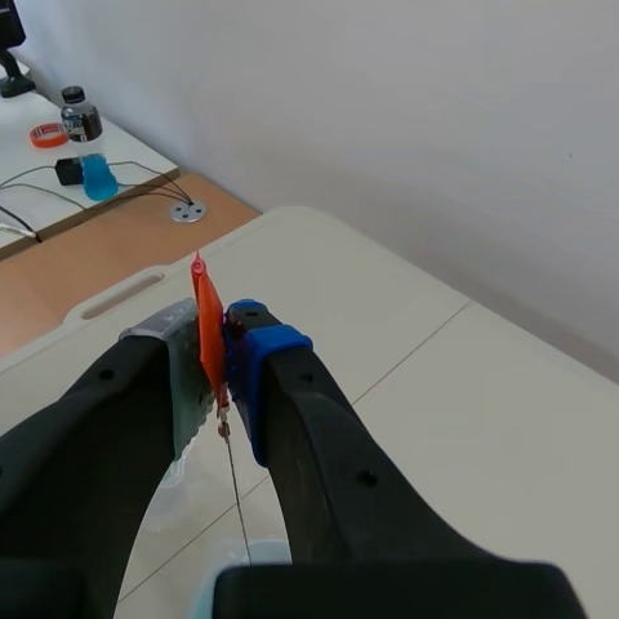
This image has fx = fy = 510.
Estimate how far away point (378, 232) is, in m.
0.812
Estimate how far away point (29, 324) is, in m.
0.829
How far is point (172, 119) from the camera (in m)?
1.096
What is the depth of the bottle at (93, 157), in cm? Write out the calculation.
Real span ~ 22.7 cm
Edges: (71, 86), (107, 198)
Span in the image = sqrt((107 - 71)**2 + (198 - 86)**2) = 118 px
Depth = focal length * real span / span in the image = 510 * 22.7 / 118 = 98.1 cm
